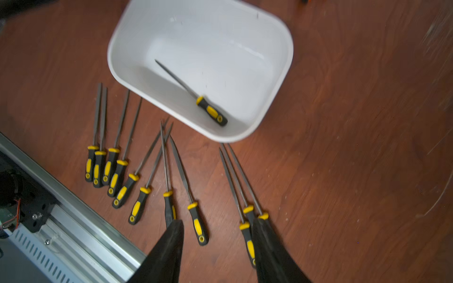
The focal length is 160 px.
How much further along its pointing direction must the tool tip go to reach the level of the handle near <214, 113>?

About 0.177 m.

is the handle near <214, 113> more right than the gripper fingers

Nope.

